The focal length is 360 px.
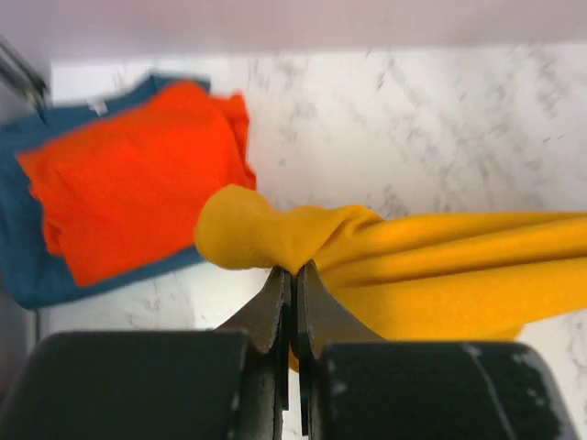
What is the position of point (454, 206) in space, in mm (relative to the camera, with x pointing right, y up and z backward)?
(220, 21, -507)

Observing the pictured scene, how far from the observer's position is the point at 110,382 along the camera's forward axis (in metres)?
0.03

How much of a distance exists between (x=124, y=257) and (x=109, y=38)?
0.28m

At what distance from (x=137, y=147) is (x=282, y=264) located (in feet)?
1.07

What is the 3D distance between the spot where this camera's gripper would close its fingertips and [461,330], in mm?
79

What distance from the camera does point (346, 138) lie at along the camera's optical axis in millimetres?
509

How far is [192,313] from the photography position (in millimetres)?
430

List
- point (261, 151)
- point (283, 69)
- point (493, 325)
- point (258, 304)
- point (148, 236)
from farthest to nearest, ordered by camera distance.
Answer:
point (283, 69) > point (261, 151) > point (148, 236) > point (493, 325) > point (258, 304)

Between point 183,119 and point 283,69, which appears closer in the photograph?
point 183,119

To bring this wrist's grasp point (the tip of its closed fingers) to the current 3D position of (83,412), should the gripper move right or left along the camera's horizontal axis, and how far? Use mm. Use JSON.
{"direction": "left", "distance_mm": 17}

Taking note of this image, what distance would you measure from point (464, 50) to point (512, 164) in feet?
0.66

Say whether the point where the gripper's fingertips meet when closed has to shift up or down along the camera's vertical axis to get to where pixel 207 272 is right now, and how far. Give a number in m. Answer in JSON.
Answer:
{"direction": "down", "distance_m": 0.045}

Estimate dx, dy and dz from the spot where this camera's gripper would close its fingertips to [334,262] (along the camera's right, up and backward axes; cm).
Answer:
(1.8, 0.0, -1.1)

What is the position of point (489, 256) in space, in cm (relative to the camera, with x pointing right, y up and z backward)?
(9.2, -1.7, -17.2)

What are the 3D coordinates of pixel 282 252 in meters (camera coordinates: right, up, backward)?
(-0.006, -0.011, -0.133)

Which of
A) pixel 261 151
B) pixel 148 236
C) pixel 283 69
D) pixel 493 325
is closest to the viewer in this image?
pixel 493 325

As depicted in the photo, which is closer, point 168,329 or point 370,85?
point 168,329

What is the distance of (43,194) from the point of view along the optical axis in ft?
1.17

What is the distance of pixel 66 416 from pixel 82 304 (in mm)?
458

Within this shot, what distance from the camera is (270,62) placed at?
51.9cm

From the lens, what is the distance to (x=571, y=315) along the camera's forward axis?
49.5 cm

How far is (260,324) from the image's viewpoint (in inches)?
3.20

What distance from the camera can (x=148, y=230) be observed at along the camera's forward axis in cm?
38.5

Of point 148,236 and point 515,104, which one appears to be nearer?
point 148,236

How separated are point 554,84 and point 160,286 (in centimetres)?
67.5

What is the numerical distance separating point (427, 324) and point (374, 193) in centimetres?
35.5

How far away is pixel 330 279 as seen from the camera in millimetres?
160
